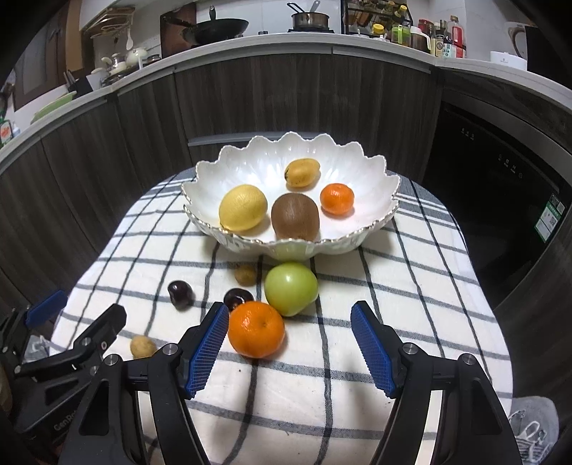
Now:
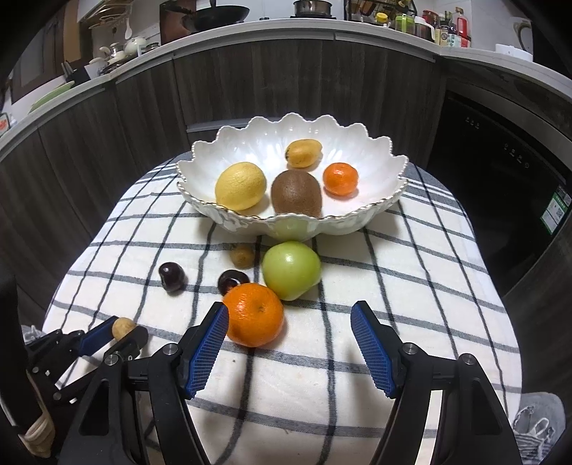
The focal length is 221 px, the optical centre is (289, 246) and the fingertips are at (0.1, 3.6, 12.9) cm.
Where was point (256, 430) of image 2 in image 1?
[259, 433]
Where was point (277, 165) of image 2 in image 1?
[277, 184]
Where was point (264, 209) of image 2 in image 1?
[265, 228]
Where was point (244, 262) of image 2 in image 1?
[248, 280]
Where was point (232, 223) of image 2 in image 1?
[236, 245]
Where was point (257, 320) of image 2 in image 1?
[260, 334]
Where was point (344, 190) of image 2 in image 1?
[340, 210]
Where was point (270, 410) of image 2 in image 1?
[273, 414]
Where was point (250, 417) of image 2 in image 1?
[254, 420]
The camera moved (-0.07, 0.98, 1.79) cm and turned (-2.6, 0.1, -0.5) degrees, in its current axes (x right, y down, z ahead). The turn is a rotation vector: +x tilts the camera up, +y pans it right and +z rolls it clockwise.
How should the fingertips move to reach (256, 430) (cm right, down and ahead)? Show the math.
In image 1: (259, 433)
Lens distortion: too large to triangulate
Estimated depth ≈ 11.2 cm
Right of the camera ≈ -2.3 cm
Down from the camera ≈ 12.8 cm
Offset = (right, down, depth) - fingertips = (-2.3, 12.8, 11.2) - (0.1, 3.6, 12.9) = (-2.4, 9.2, -1.7) cm
Between the fingers? no
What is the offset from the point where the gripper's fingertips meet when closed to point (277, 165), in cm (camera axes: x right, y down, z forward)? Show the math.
In image 1: (277, 184)
Lens distortion: small
Corrected for the turn = (277, 184) rotated by (2.6, -0.1, 0.5) degrees = (277, 173)
Shift in y = 173 - 165 = 8 px, too small to triangulate
Estimated depth ≈ 33.4 cm
Right of the camera ≈ -1.8 cm
Down from the camera ≈ -12.7 cm
Offset = (right, down, depth) - fingertips = (-1.8, -12.7, 33.4) - (0.1, 3.6, 12.9) = (-1.9, -16.3, 20.5) cm
Between the fingers? no
